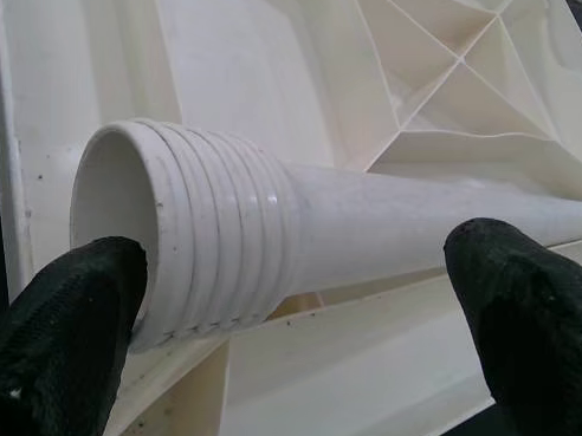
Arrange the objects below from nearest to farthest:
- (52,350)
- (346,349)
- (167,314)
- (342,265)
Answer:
(52,350), (167,314), (342,265), (346,349)

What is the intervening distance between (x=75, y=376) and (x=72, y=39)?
0.354 feet

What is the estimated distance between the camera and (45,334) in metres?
0.062

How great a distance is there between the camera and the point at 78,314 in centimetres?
6.9

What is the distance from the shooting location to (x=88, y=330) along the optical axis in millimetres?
71

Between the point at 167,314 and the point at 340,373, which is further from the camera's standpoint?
the point at 340,373

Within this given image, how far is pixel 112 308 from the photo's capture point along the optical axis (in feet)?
0.260

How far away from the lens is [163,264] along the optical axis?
3.39 inches

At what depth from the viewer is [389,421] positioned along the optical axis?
0.174 meters

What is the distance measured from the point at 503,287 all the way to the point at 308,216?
1.61 inches

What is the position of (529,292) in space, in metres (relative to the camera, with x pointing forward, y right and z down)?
(0.074, 0.035, 0.011)

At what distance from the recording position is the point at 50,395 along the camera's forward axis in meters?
0.061

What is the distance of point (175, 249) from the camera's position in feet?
0.277

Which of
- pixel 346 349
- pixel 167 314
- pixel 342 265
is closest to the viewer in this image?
pixel 167 314

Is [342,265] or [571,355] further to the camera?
[342,265]

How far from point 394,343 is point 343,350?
2.4cm

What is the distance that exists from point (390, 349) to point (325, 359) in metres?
0.030

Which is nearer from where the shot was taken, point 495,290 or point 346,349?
point 495,290

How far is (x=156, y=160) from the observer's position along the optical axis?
0.082 m

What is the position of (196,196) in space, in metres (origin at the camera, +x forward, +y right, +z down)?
(0.084, -0.017, -0.004)

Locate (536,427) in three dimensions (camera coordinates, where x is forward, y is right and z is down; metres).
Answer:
(0.075, 0.036, 0.031)
